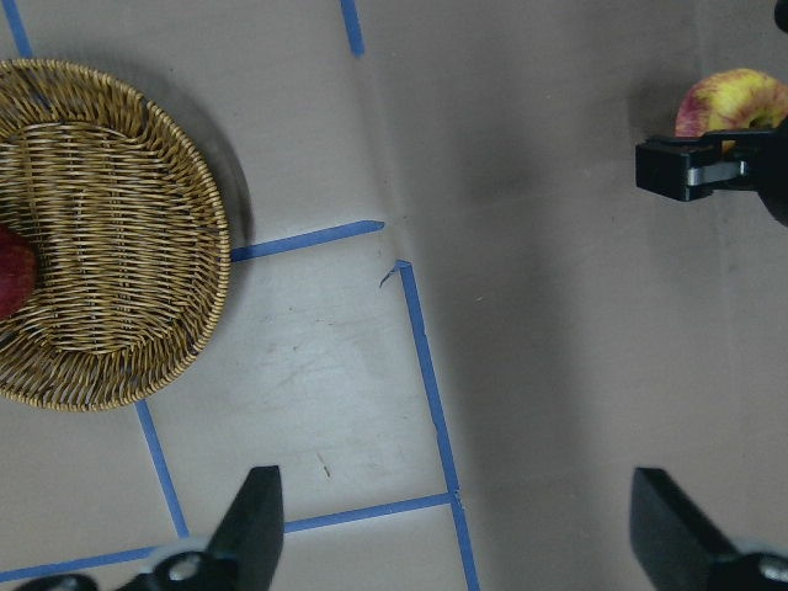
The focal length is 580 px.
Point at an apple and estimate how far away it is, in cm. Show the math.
Pixel: (17, 257)
Edges: (18, 235), (18, 309)
Size in pixels = 309 - 235 = 74 px
Real size ~ 5.5 cm
Distance from the camera = focal length * real size / size in pixels = 580 * 5.5 / 74 = 43.1 cm
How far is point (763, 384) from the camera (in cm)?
46.4
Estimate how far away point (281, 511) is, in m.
0.140
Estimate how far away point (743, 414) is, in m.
0.470
